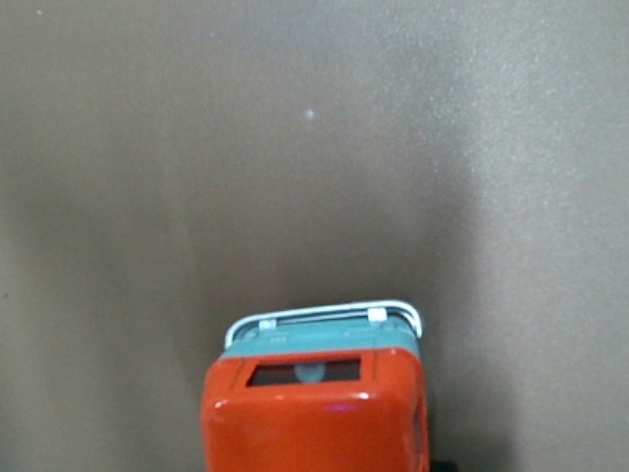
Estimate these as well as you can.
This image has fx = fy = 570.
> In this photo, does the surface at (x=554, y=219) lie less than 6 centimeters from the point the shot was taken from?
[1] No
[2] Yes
[1] No
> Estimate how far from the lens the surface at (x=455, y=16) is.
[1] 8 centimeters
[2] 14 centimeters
[2] 14 centimeters
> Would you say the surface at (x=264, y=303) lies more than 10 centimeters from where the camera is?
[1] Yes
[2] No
[1] Yes
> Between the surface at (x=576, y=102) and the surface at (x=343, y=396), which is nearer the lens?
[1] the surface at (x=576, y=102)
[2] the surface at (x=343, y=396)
[2] the surface at (x=343, y=396)
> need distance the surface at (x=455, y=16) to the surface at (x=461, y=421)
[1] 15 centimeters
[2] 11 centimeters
[2] 11 centimeters
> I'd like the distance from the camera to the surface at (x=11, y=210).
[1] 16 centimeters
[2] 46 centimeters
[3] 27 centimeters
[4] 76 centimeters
[1] 16 centimeters
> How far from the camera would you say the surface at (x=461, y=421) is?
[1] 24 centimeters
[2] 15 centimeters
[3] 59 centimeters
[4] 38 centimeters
[2] 15 centimeters
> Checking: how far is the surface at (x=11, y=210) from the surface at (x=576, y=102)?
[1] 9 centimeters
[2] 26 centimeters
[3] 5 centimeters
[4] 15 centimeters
[4] 15 centimeters
